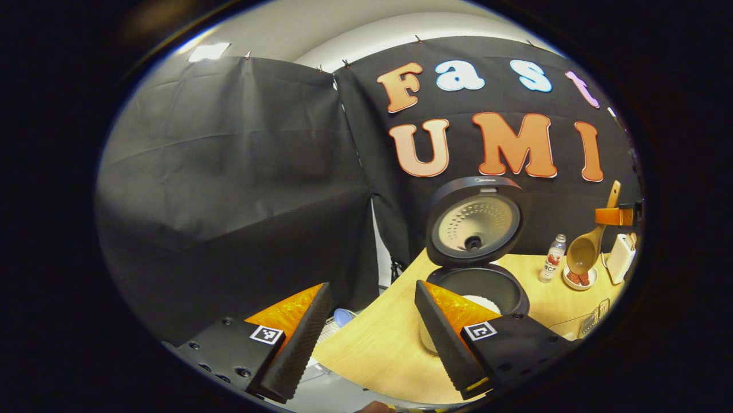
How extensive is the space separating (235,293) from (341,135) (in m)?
1.09

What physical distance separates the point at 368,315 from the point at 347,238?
627 mm

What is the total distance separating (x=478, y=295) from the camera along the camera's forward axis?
1.273ft

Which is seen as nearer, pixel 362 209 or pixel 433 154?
pixel 433 154

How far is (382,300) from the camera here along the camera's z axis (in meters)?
0.55

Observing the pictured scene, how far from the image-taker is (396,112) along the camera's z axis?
0.88 metres

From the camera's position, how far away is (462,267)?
0.41 m

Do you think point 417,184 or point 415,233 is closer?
point 417,184

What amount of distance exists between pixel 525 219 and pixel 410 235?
3.164ft

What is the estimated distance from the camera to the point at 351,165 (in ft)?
3.52

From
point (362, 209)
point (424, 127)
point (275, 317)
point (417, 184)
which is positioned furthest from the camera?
point (362, 209)

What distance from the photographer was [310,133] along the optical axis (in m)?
0.83

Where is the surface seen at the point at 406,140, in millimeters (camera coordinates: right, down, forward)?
(203, -425, 899)

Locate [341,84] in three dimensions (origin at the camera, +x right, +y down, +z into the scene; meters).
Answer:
(-0.191, -1.020, 1.002)

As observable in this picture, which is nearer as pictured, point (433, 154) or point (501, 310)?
point (501, 310)

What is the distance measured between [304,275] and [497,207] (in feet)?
2.81

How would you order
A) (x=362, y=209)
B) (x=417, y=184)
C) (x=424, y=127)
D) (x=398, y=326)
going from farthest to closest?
(x=362, y=209) > (x=417, y=184) > (x=424, y=127) > (x=398, y=326)

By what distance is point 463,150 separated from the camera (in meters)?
0.70

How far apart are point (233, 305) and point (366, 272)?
0.99 metres

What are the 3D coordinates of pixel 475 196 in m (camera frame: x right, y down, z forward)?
(0.193, -0.028, 0.288)

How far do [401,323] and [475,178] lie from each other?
1.510ft

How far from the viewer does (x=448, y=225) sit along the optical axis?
360 mm

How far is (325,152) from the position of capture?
2.980 ft
